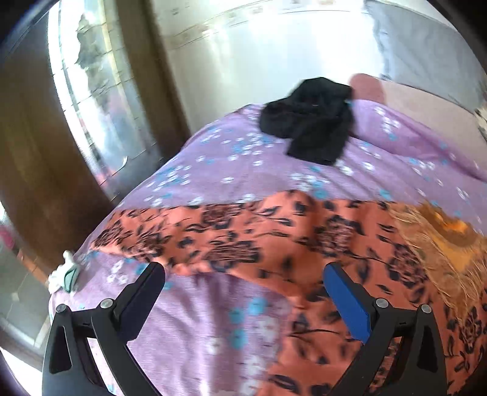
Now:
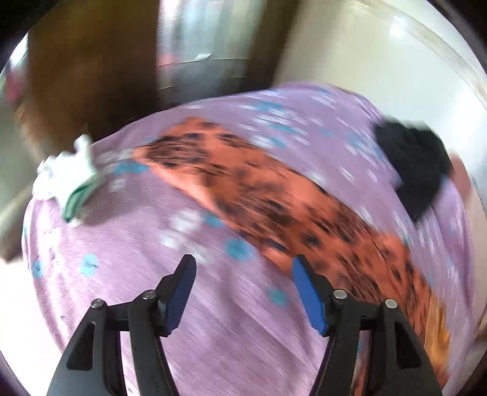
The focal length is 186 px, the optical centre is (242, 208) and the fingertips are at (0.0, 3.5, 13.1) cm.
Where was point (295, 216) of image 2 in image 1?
[170, 234]
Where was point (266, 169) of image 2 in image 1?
[154, 218]
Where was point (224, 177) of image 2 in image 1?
[131, 235]
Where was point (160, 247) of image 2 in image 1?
[107, 284]
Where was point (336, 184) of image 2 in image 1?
[213, 194]
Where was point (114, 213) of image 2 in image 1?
[88, 280]
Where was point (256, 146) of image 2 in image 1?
[150, 207]
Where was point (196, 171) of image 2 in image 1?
[117, 240]
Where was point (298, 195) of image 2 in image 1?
[172, 220]
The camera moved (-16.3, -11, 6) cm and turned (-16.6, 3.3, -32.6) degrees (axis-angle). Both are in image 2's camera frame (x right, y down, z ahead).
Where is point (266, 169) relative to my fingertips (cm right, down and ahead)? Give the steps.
Same point in image 1: (154, 218)
Lens distortion: too large to triangulate
Estimated depth: about 21.5 cm
Right of the camera = (x - centre x) * depth / focal length = (266 - 242) * 21.5 / 186 = 2.8 cm
Down from the camera = (y - centre y) * depth / focal length = (169 - 208) * 21.5 / 186 = -4.5 cm
Offset = (right, down, depth) - fingertips = (2.8, -4.5, 21.5) - (0.0, 3.5, 13.1) = (2.8, -8.0, 8.4) cm
If I closed now, would that point be between the fingertips? no
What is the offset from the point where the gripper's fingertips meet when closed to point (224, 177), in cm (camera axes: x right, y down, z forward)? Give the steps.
Same point in image 1: (131, 235)
Lens distortion: too large to triangulate
Estimated depth: about 19.2 cm
Right of the camera = (x - centre x) * depth / focal length = (224 - 242) * 19.2 / 186 = -1.9 cm
Down from the camera = (y - centre y) * depth / focal length = (177 - 208) * 19.2 / 186 = -3.2 cm
Offset = (right, down, depth) - fingertips = (-1.9, -3.2, 19.2) - (0.0, 3.5, 13.1) = (-1.9, -6.7, 6.1) cm
If I closed now, would that point be between the fingertips? no
